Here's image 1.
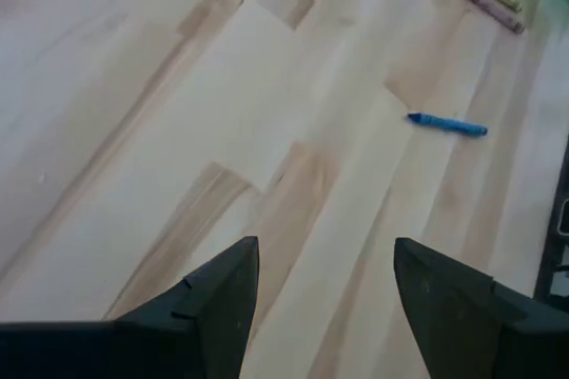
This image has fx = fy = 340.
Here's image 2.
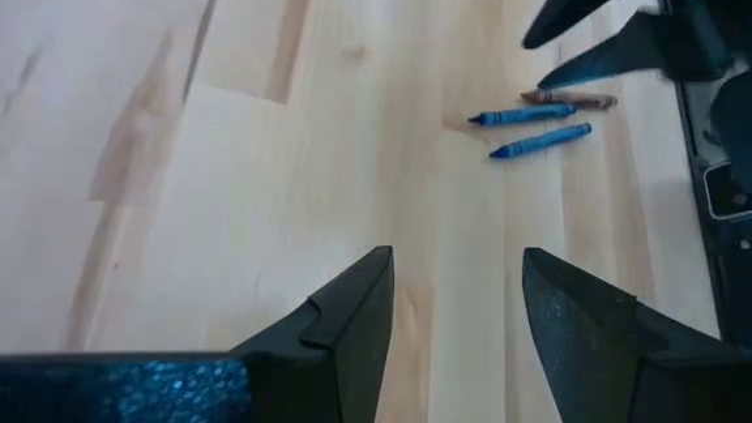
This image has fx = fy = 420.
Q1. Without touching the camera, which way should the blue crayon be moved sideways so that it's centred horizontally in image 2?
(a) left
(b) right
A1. a

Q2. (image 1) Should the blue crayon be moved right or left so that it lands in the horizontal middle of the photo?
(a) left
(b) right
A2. a

